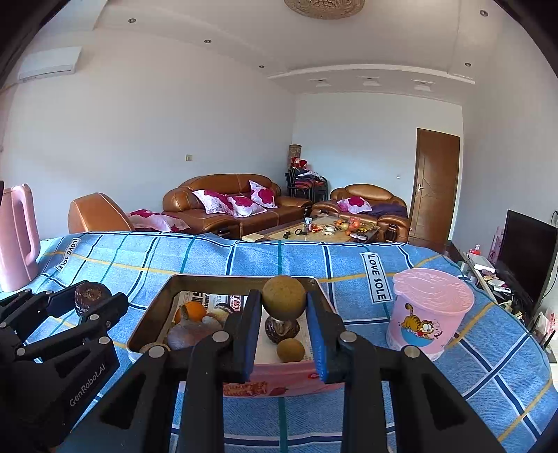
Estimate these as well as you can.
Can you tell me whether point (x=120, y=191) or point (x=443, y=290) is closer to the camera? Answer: point (x=443, y=290)
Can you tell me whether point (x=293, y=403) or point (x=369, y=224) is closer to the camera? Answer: point (x=293, y=403)
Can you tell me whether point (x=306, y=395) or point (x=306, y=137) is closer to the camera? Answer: point (x=306, y=395)
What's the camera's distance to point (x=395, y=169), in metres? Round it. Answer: 3.4
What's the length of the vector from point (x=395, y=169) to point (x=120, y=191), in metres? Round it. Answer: 4.3
